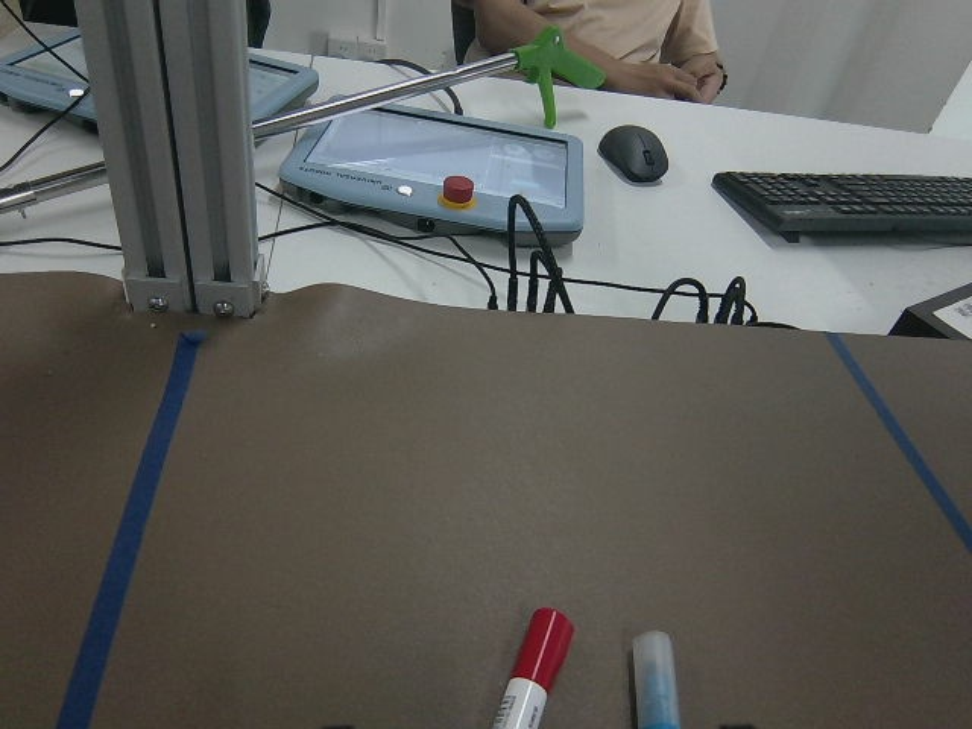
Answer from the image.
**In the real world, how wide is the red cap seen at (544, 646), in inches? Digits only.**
0.7

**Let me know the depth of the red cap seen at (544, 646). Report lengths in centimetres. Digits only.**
26.9

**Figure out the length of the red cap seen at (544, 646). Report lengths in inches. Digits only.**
1.1

